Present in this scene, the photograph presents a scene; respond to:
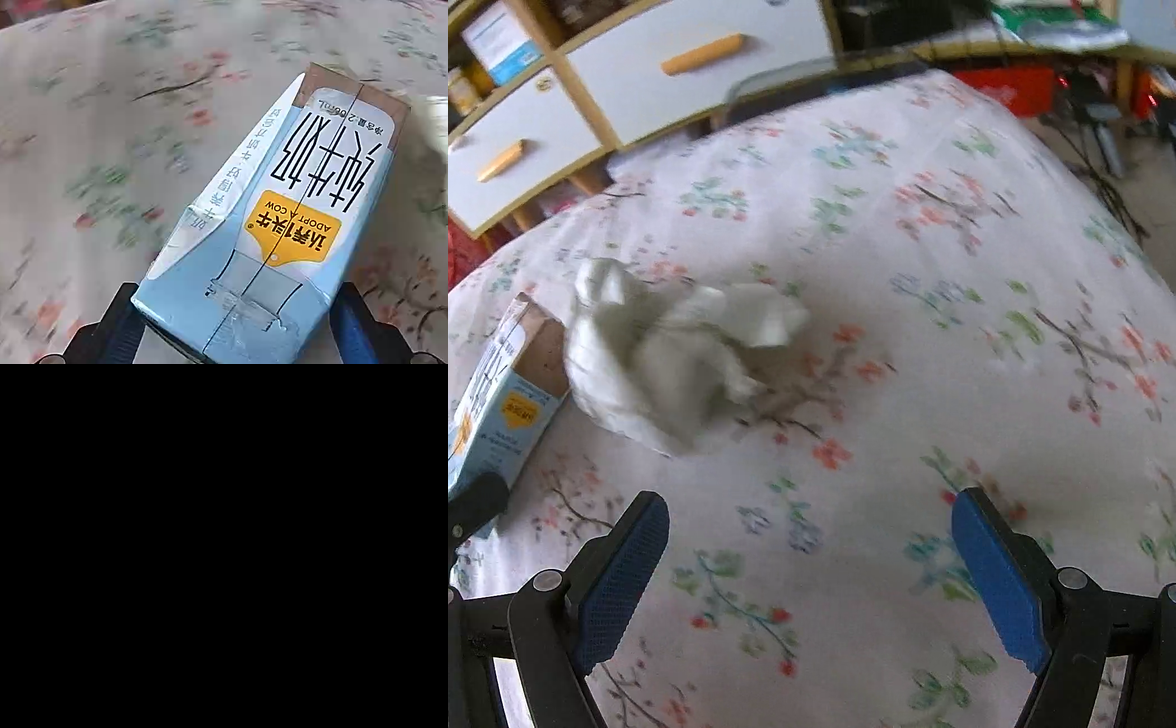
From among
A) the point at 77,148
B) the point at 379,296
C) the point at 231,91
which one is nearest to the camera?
the point at 379,296

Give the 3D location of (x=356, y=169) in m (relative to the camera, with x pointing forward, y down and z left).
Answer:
(0.104, -0.004, -0.038)

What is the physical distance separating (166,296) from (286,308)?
30mm

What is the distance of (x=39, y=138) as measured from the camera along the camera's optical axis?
16.1 cm

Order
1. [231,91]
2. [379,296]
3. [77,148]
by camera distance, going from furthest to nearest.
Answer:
[231,91]
[77,148]
[379,296]

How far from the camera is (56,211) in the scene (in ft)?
0.47

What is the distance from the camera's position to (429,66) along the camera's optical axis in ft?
0.68

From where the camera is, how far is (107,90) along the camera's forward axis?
17.8 centimetres

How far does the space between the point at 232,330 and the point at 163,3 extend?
205mm

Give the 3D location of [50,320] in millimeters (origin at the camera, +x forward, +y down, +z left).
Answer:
(119, 49, 64)

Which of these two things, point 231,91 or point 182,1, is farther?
point 182,1

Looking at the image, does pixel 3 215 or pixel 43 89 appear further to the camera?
pixel 43 89

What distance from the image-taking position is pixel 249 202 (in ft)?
0.34

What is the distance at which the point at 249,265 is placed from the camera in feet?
0.31

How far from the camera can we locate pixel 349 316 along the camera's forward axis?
0.09 m

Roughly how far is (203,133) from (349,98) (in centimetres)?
7.2

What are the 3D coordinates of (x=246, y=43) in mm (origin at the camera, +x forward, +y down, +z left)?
(201, -78, -12)

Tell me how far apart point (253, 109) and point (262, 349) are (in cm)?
11.9

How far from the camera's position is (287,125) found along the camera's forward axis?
0.11 m

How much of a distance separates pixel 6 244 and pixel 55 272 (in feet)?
0.09

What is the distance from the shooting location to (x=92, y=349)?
0.08m

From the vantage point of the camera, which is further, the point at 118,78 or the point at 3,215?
the point at 118,78

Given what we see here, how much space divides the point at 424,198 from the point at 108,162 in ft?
0.47
